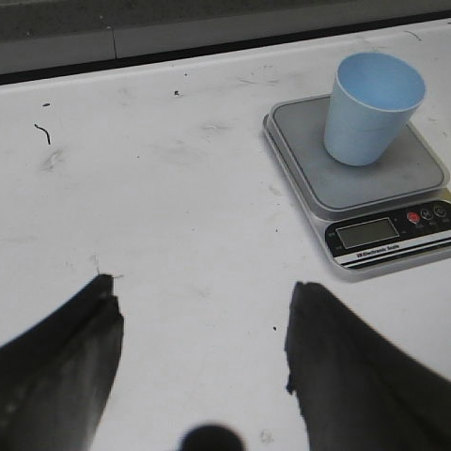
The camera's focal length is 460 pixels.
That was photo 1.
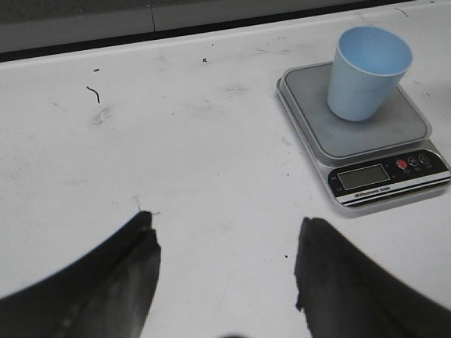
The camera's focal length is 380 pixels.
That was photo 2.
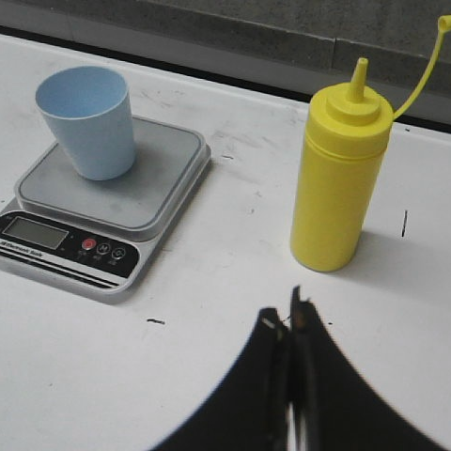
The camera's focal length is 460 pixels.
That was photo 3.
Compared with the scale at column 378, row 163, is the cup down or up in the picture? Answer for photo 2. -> up
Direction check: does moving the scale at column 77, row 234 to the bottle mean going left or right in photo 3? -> right
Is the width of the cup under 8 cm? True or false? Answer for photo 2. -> true
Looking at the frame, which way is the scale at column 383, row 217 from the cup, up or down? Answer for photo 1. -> down
